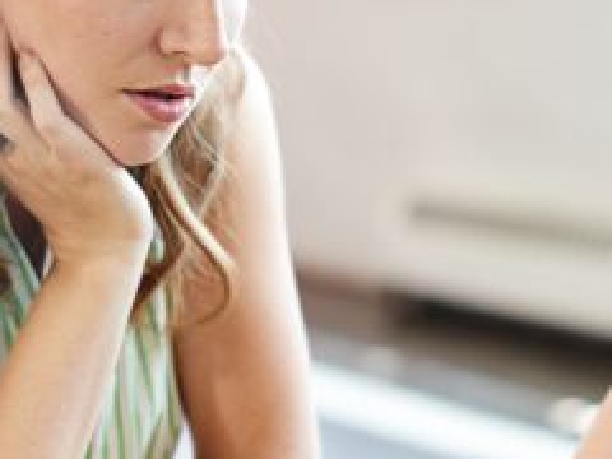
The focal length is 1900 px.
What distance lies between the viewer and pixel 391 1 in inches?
167

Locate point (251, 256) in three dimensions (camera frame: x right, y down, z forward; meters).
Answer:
(-0.04, 0.02, 1.24)

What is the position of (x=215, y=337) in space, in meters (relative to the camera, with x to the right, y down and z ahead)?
(-0.06, 0.07, 1.22)

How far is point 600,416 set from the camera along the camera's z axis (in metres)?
1.38

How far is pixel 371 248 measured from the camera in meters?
4.47

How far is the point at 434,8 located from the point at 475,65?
0.16 metres

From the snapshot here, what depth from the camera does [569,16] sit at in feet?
12.7

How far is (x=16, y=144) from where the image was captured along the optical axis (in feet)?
2.99

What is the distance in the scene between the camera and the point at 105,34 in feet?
2.78

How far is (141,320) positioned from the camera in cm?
113

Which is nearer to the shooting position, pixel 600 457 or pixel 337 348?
pixel 600 457

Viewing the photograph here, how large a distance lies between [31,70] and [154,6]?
80mm

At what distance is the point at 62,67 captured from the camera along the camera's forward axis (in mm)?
882

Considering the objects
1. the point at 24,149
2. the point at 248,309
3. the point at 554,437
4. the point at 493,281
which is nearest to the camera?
the point at 24,149

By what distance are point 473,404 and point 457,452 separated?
11.1 inches

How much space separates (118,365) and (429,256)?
3203 mm

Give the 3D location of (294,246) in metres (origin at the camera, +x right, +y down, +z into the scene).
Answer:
(-0.03, 0.04, 4.72)

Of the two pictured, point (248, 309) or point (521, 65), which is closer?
point (248, 309)

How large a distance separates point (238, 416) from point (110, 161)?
32 centimetres

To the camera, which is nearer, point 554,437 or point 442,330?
point 554,437

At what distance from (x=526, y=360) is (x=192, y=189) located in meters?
2.99

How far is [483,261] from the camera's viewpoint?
13.6 ft

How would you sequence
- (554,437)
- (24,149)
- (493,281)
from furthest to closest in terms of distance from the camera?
(493,281) > (554,437) > (24,149)
